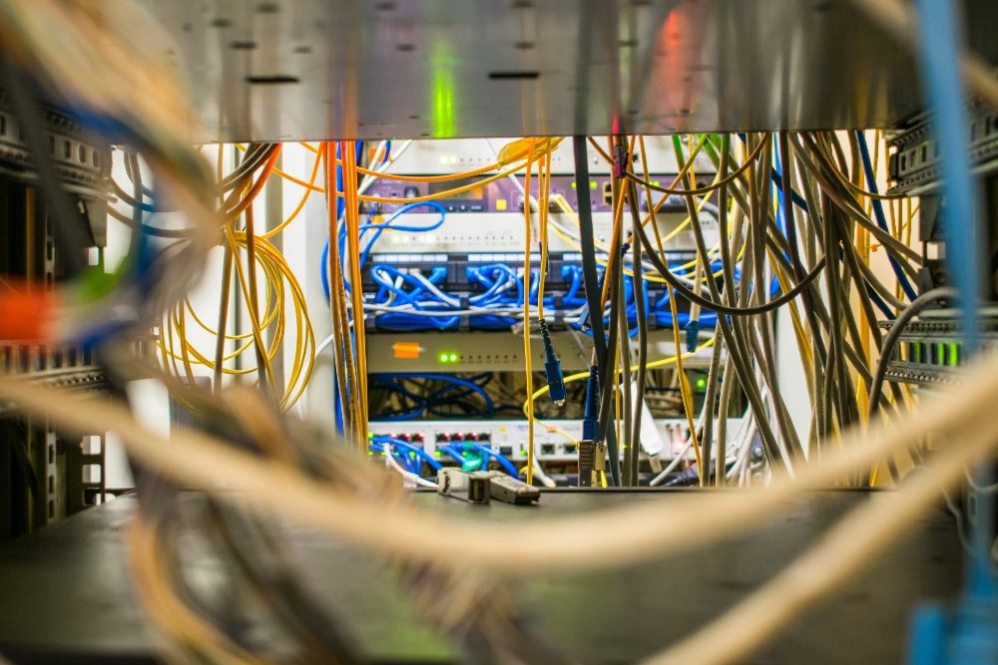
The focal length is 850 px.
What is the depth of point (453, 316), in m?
0.965
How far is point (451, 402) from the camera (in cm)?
108.0
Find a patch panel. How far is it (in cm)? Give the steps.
Pixel: (518, 436)
Edge pixels: (368, 430), (737, 430)
Size in the image = 737 - 368 = 369 px
Actual size: about 43.0 cm
Distance from the camera = focal length * actual size / size in the image = 850 * 43.0 / 369 = 99.1 cm
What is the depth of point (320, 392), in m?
0.958
